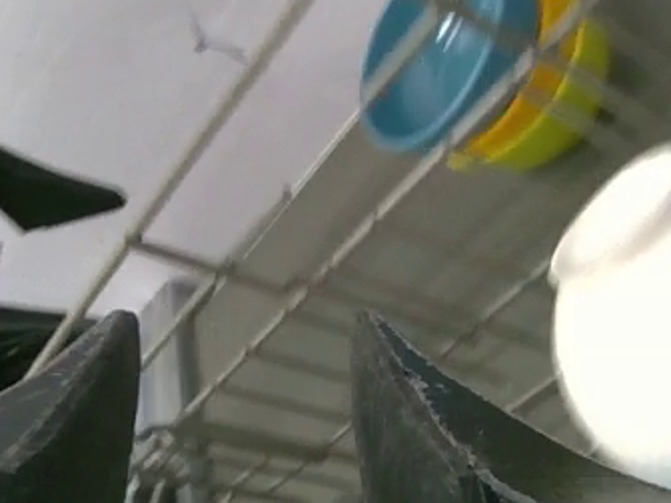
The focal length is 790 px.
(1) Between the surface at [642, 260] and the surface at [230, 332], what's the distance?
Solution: Approximately 48.7 cm.
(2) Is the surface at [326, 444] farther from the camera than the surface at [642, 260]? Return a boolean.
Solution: true
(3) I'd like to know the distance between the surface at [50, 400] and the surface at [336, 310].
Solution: The distance is about 47.1 cm.
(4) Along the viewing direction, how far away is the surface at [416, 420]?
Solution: Estimated at 9.4 cm.
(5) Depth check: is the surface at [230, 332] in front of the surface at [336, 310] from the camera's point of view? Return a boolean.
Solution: false
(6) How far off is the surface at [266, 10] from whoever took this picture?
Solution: The depth is 64.5 cm.
